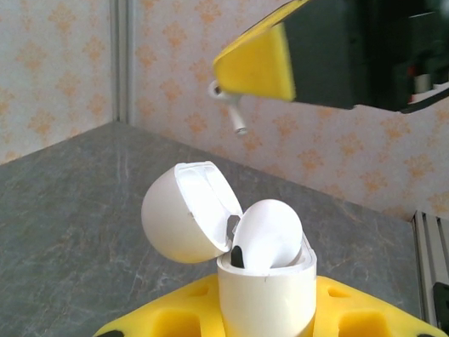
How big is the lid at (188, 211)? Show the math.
Actual size ≈ 2.0 cm
Edges: (168, 170), (212, 258)
Size in the image = √((212 - 168)² + (258 - 170)²) = 98 px
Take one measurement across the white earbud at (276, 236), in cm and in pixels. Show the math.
Actual size ≈ 1.4 cm
Edges: (236, 230), (300, 241)
Size in the image = √((300 - 236)² + (241 - 230)²) = 65 px
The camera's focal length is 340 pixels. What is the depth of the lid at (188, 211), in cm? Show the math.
Depth = focal length × actual size / size in the image = 340 × 2.0 / 98 = 6.9 cm
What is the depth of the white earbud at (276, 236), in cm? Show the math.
Depth = focal length × actual size / size in the image = 340 × 1.4 / 65 = 7.3 cm
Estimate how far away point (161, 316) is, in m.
0.07
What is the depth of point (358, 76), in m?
0.17
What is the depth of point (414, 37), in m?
0.15
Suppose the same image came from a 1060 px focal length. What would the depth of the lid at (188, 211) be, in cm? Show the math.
Depth = focal length × actual size / size in the image = 1060 × 2.0 / 98 = 21.6 cm
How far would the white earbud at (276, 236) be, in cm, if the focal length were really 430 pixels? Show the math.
Depth = focal length × actual size / size in the image = 430 × 1.4 / 65 = 9.3 cm
